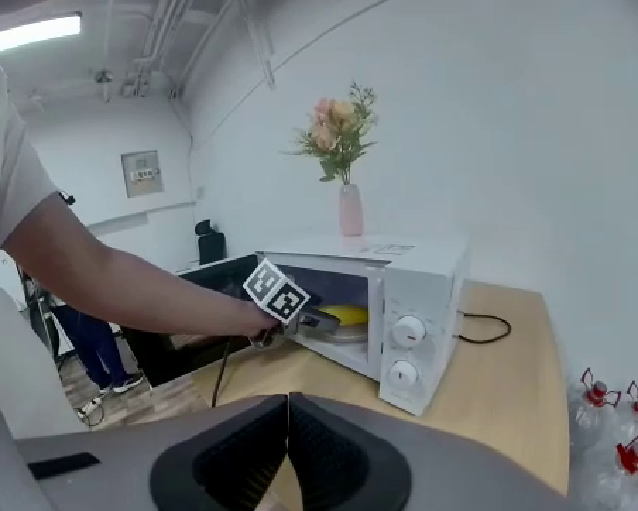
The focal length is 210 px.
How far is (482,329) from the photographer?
0.488 m

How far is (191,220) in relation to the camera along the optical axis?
2448 mm

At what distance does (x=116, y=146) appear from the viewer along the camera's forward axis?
1.713 metres

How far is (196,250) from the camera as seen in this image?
2506 mm

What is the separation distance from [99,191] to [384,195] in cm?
276.5

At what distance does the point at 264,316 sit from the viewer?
348 millimetres

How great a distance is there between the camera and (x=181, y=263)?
2.359 metres

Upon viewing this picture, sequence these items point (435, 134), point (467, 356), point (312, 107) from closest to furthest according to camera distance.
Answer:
point (467, 356) < point (435, 134) < point (312, 107)

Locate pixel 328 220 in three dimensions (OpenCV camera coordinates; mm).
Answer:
(57, -208, 1297)

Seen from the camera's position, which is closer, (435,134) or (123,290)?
(123,290)

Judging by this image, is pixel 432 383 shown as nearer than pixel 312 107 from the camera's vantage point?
Yes

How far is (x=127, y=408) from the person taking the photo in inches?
34.13

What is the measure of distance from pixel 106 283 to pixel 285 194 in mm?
1370

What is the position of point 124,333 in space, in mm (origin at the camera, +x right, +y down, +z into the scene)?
(-393, 149, 310)

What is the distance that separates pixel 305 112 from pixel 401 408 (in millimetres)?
1473

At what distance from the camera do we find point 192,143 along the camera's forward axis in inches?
91.11

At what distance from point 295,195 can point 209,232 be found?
4.690 feet

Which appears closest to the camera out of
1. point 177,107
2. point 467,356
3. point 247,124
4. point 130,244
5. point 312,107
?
point 467,356

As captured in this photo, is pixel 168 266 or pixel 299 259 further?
pixel 168 266

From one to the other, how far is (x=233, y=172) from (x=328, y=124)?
173.2 centimetres

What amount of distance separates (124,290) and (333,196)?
45.11 inches

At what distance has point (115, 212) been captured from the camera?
175.7 cm

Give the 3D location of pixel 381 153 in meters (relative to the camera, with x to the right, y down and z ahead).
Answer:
(0.298, -0.481, 0.975)
